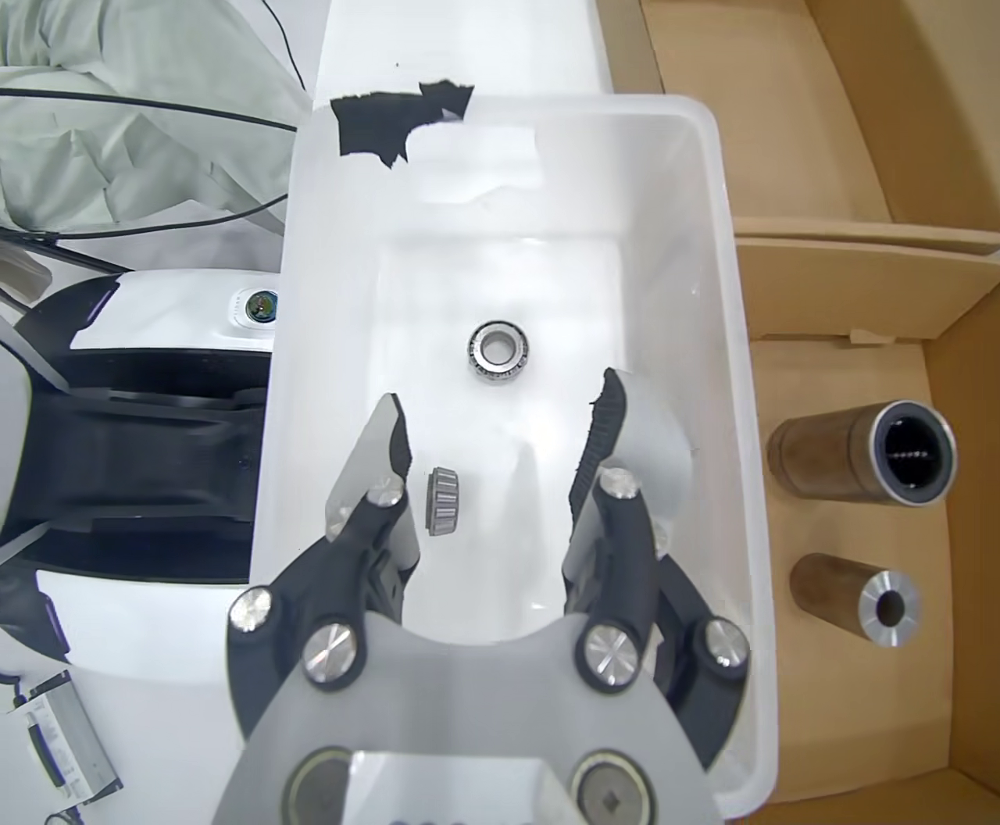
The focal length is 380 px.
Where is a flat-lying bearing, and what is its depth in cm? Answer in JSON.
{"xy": [500, 350], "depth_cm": 23.6}
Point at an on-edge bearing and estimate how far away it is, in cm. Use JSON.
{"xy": [441, 499], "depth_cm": 19.6}
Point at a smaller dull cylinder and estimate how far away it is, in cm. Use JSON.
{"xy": [826, 587], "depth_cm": 18.7}
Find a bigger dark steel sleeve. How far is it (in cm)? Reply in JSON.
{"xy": [826, 459], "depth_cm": 18.3}
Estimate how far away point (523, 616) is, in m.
0.217
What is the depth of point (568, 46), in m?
0.291
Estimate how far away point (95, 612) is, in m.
0.415
